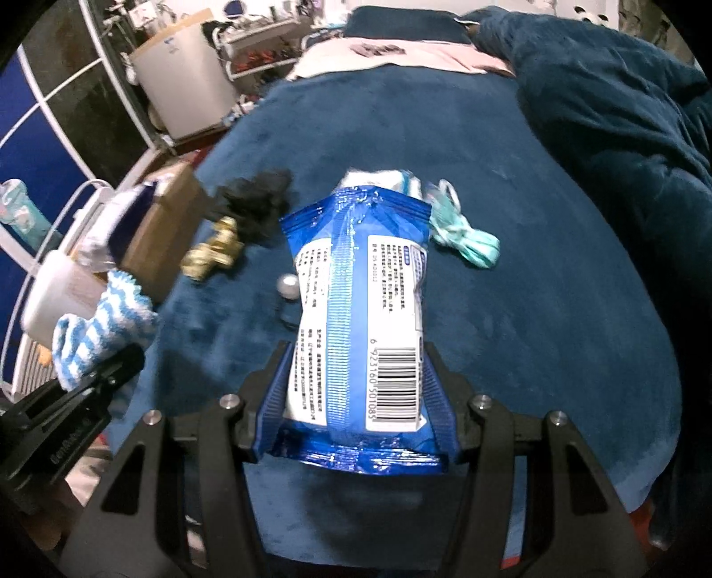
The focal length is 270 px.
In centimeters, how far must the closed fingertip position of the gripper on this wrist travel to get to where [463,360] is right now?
15.5

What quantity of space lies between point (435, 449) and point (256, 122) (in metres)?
0.685

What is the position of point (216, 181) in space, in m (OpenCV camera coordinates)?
(-0.241, -0.184, 0.424)

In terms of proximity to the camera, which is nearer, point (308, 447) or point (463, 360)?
point (308, 447)

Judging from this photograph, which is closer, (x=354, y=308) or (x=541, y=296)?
(x=354, y=308)

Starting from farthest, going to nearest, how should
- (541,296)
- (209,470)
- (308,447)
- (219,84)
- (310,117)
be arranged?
(219,84) → (310,117) → (541,296) → (308,447) → (209,470)

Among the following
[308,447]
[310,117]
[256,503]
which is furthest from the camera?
[310,117]

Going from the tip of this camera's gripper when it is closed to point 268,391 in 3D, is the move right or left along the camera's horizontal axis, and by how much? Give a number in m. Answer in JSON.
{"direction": "left", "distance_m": 0.027}

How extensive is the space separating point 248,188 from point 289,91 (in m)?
0.554

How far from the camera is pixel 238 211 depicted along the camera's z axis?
0.297 meters

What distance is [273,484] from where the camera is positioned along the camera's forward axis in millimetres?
198

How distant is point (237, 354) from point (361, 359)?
0.210 m

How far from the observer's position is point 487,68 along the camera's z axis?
65.7 cm

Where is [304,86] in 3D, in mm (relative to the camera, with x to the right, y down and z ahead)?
(-136, -575, 634)

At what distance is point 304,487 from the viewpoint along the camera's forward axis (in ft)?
0.640

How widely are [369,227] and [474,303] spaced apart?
7.86 inches

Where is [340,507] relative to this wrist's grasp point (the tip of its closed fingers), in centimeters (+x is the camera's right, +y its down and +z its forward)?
(-1.1, 16.5, 5.4)

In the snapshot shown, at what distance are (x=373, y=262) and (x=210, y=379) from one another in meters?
0.235

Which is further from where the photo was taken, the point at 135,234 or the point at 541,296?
the point at 541,296

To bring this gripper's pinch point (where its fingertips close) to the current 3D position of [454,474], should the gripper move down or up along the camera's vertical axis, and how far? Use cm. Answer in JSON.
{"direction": "down", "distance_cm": 13.3}

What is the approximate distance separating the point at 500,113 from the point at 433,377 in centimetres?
67.1

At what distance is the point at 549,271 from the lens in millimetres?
272

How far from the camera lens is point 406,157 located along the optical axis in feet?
1.300

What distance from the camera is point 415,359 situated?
92 millimetres

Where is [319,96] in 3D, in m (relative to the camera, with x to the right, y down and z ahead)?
(-0.082, -0.478, 0.575)

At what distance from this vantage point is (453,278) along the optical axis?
28.1 cm

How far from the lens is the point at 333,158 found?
0.408 meters
